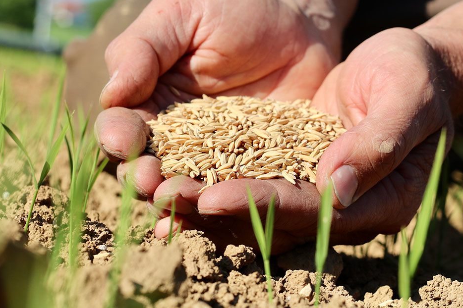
The pile of grain is at a depth of 46.9 centimetres.
The Euclidean distance from the grass blade @ [427, 207] to the point at [121, 151] measures 17.0 centimetres.
From where the picture was taken, the grass blade @ [427, 207] is about 35.8 centimetres away.
The point at [188, 16] and the point at [377, 119] differ in depth, and the closer of them is the point at [377, 119].
The range from the camera to the point at [121, 151] is 43.9 centimetres.
Between the point at [179, 144] and the pile of grain @ [243, 138], the distance is 3.7 centimetres.
The z-distance from the camera to the point at [179, 144] is 46.5 centimetres.
The estimated distance from the point at [377, 119] to the point at [188, 16] is 16.6 centimetres.
